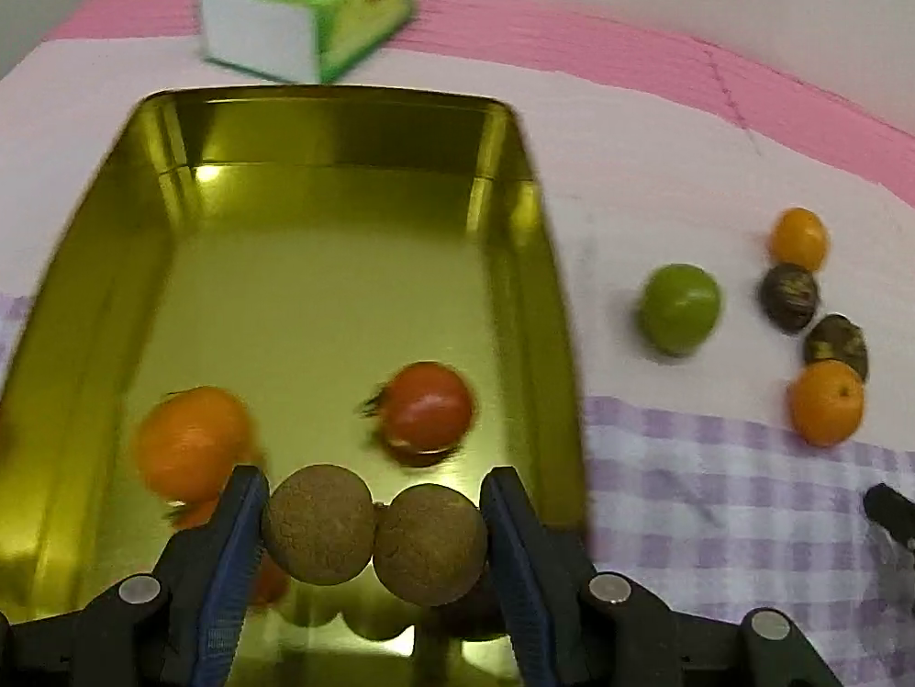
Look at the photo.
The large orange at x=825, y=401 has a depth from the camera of 18.5 cm.
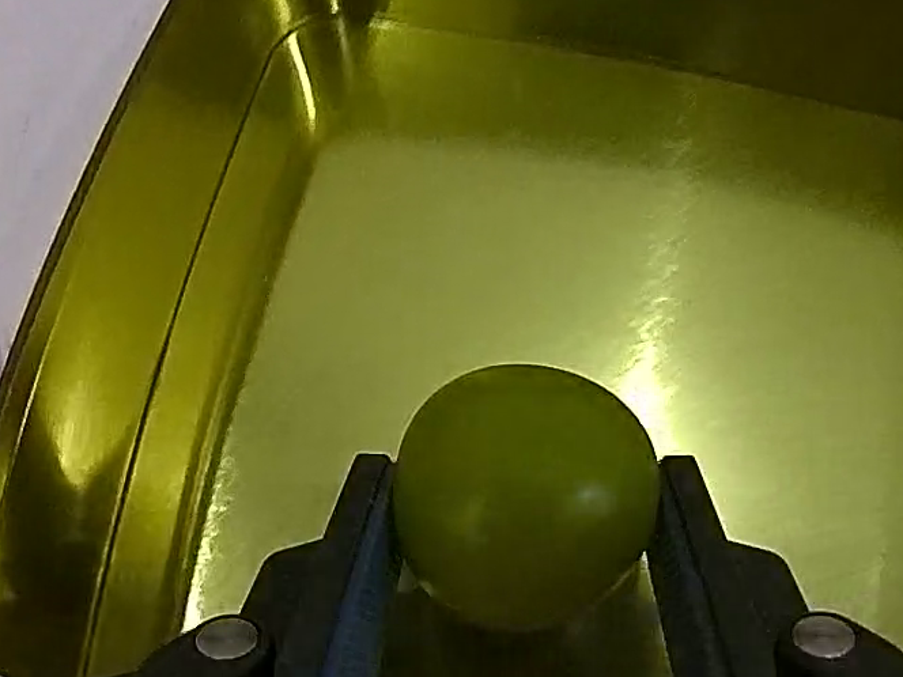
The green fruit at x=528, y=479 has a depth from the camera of 9.9 cm.
